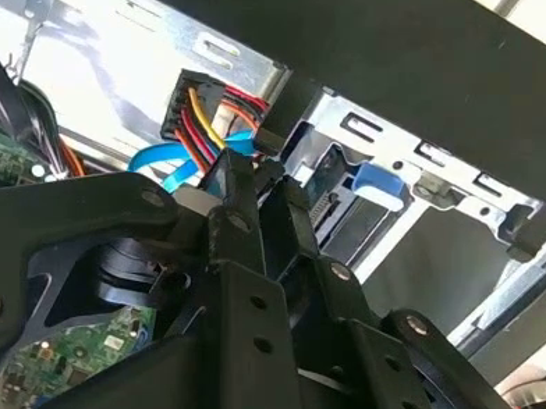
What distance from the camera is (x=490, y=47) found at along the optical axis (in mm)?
149

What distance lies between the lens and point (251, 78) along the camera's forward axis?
0.154 metres

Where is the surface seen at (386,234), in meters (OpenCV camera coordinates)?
(0.040, 0.011, 0.203)

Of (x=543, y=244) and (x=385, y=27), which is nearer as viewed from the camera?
(x=385, y=27)

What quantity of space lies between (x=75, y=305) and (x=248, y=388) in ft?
0.164

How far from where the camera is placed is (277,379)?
80mm

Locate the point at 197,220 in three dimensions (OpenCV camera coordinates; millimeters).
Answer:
(-17, 4, 124)

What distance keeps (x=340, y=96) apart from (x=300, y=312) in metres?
0.063

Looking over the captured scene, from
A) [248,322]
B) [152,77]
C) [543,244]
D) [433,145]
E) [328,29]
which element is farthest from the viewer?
[152,77]

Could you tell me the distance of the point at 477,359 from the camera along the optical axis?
20.9 centimetres

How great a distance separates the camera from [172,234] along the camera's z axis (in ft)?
0.380

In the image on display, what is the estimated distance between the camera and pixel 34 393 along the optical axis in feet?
1.449

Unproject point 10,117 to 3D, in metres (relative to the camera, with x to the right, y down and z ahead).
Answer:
(-0.102, -0.034, 0.207)

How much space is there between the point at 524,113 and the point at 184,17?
9.6 cm

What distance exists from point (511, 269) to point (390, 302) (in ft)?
0.365

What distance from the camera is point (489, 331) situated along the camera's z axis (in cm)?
20.6

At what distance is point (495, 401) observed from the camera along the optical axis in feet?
0.368

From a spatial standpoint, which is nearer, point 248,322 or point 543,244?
point 248,322

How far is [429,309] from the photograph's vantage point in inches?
10.13

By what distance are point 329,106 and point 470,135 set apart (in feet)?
0.132

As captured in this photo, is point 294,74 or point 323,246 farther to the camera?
point 323,246

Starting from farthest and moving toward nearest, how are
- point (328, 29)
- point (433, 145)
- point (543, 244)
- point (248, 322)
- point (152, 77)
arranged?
point (152, 77) > point (543, 244) > point (433, 145) > point (328, 29) > point (248, 322)

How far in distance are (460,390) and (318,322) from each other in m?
0.030
